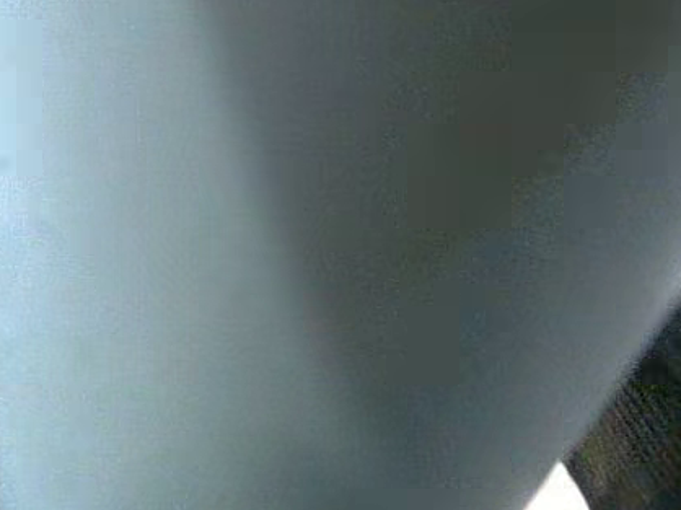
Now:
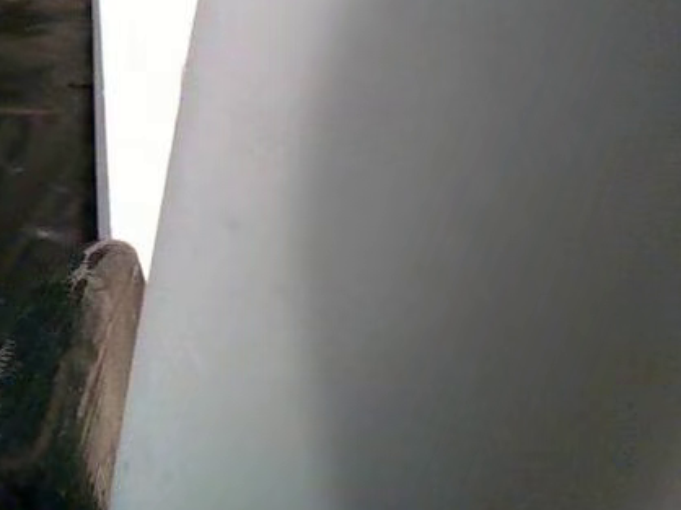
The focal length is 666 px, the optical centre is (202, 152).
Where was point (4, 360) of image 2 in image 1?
on the gripper
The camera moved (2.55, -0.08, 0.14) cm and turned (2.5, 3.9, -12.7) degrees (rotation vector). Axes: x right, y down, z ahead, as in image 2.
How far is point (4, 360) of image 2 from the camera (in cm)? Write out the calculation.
Same point in image 1: it moves with the camera, so can't triangulate
Estimated depth: about 6.7 cm
